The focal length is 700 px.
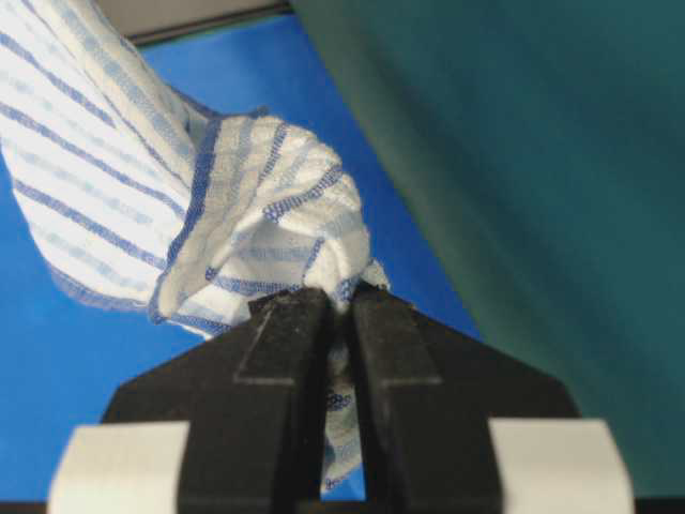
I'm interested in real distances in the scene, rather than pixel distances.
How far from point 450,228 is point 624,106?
21.7 cm

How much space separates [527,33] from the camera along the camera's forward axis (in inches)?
15.61

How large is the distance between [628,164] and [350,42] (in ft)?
1.131

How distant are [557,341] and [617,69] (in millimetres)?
190

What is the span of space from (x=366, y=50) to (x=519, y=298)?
26.5cm

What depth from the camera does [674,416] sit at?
0.377m

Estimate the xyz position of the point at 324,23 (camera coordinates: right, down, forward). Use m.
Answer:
(-0.014, -0.243, 0.672)

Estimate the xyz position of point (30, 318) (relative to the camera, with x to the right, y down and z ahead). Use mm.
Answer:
(-228, 36, 506)

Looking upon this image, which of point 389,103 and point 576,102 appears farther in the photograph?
point 389,103

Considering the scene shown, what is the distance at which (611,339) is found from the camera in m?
0.410

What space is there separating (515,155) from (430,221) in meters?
0.136

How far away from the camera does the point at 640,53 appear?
0.323 meters

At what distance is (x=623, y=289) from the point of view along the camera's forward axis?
38.8 centimetres

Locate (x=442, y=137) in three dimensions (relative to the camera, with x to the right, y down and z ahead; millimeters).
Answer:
(79, -101, 523)

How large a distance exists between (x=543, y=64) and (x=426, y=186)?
18.6 cm

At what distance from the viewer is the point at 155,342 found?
0.503 meters

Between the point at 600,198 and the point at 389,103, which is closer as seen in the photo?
the point at 600,198

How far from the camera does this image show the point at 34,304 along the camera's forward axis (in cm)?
51.0

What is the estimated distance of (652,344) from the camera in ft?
1.244

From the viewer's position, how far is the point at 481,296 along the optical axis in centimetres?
53.2
